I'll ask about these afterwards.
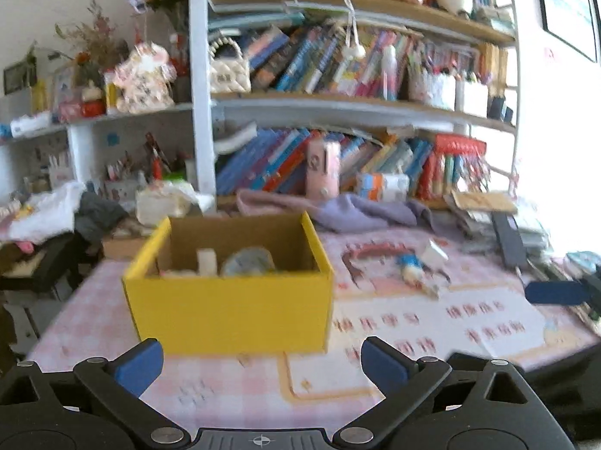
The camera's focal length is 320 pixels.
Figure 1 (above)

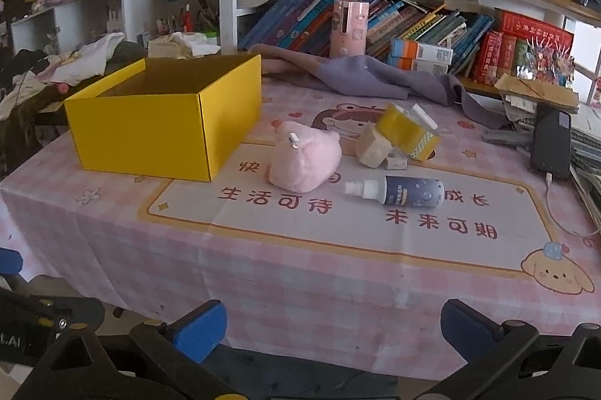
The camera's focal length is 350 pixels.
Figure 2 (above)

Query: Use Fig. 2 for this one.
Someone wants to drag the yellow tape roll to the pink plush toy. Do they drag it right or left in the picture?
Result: Left.
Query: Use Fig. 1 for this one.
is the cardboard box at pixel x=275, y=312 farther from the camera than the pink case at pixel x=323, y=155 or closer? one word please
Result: Closer.
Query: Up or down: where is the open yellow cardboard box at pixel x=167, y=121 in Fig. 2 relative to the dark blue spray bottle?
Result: Up.
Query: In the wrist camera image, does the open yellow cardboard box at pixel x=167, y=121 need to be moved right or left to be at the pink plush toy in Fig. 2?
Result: Right.
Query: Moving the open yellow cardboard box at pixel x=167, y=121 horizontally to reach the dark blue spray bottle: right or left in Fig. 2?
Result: Right.
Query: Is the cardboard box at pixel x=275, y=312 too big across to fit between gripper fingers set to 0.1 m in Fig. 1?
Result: Yes.
